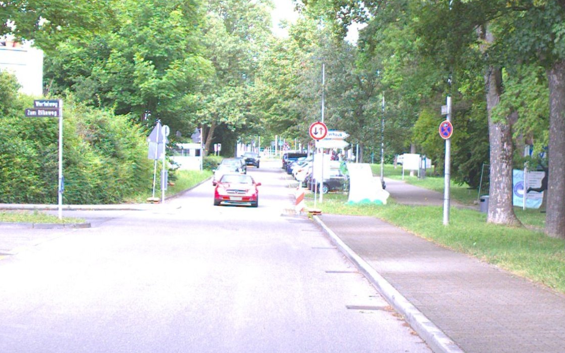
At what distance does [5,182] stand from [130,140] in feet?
28.3

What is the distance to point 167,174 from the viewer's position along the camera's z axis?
69.9m

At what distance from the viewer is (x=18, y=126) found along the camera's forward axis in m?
53.4

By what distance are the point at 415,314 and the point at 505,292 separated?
237 cm

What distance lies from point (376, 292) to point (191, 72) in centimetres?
5576

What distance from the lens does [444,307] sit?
18.1 m

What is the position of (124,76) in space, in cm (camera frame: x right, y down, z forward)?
(-709, -447, 7783)

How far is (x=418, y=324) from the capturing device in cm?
1731

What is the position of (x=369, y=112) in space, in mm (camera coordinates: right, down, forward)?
(3612, -2658, 71974)

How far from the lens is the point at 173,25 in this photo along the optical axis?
256ft

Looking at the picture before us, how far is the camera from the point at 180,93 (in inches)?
3037

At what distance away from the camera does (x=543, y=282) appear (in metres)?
22.1

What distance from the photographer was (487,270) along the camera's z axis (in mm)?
24732

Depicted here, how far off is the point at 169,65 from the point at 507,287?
5658 cm

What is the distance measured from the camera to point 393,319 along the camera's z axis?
1778 centimetres

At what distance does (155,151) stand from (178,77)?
12.7 meters

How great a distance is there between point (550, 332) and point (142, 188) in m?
48.6

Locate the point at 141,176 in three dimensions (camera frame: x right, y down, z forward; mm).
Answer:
(-5126, 15, 63126)
